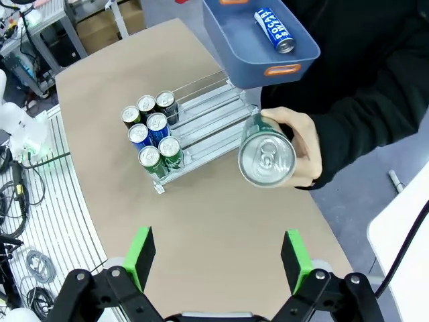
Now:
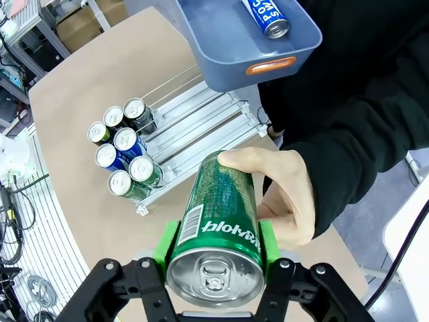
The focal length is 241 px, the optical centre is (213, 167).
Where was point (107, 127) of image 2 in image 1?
[140, 112]
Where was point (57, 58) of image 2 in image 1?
[73, 54]
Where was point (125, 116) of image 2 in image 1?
[156, 104]
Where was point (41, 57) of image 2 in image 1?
[57, 52]
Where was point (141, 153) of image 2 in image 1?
[166, 137]
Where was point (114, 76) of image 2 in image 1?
[142, 73]
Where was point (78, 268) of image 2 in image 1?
[83, 245]
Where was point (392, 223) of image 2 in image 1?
[375, 220]
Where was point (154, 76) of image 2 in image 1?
[178, 78]
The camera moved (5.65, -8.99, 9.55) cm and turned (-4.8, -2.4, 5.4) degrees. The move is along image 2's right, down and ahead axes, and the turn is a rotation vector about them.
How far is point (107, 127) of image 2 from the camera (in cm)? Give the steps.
Same point in image 1: (140, 112)
Lens distortion: too large to triangulate
Depth by eye ≈ 51.3 cm
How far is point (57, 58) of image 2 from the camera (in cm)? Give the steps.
Same point in image 1: (73, 54)
Lens distortion: too large to triangulate
Depth by eye ≈ 152.2 cm
